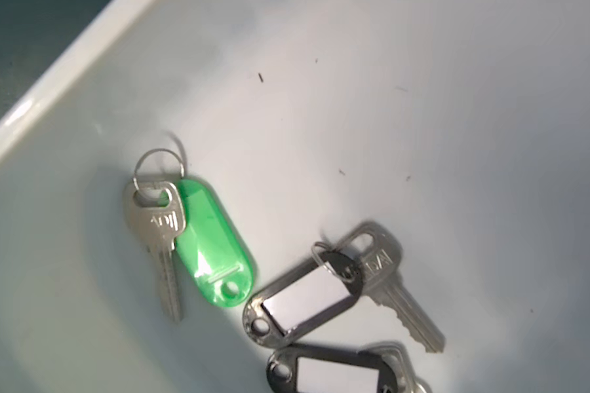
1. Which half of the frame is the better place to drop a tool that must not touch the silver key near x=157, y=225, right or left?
Right.
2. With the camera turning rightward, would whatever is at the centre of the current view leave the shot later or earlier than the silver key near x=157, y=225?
Later.
